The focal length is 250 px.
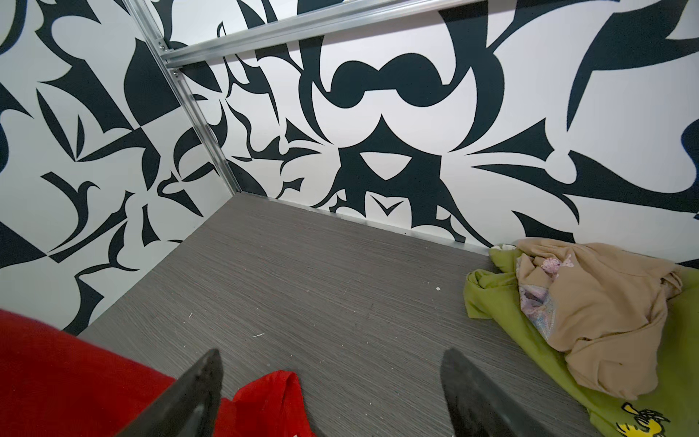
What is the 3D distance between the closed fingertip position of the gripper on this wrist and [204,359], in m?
0.045

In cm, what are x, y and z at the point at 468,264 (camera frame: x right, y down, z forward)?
(26.9, 8.3, 49.2)

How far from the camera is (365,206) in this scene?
650 millimetres

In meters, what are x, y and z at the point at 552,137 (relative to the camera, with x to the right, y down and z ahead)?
(0.325, -0.117, 0.364)

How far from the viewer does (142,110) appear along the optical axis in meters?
0.655

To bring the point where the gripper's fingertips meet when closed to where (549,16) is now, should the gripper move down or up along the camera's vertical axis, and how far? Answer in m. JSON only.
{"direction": "up", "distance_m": 0.282}

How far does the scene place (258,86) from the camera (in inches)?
23.23

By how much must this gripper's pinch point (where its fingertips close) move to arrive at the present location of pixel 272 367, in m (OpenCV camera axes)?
(-0.109, 0.191, 0.336)

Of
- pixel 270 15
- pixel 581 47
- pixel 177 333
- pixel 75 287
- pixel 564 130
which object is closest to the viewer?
pixel 581 47

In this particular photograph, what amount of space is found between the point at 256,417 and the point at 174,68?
80.4cm

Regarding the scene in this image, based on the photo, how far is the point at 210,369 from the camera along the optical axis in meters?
0.082

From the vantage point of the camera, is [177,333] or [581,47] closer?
[581,47]

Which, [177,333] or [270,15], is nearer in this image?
[270,15]

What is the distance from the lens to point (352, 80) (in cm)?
46.9

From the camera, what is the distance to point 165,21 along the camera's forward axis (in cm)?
60.0

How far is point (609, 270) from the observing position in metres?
0.339

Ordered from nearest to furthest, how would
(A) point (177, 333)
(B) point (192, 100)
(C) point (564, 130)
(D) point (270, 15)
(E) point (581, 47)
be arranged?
(E) point (581, 47) < (C) point (564, 130) < (D) point (270, 15) < (A) point (177, 333) < (B) point (192, 100)

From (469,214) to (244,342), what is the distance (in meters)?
0.513

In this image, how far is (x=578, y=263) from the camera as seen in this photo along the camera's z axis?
36.5 cm

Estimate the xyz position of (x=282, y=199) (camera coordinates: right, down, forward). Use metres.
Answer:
(-0.176, -0.068, 0.822)

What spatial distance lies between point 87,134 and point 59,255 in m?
0.276

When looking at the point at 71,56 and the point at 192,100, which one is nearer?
the point at 71,56

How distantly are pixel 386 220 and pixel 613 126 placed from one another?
1.347 feet

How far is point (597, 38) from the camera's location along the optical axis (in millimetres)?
285

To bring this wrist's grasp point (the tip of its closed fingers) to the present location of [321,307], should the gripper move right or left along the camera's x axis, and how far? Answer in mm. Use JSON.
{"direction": "left", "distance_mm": 27}

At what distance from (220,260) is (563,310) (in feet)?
2.266

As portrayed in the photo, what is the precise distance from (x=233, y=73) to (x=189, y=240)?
46.5 cm
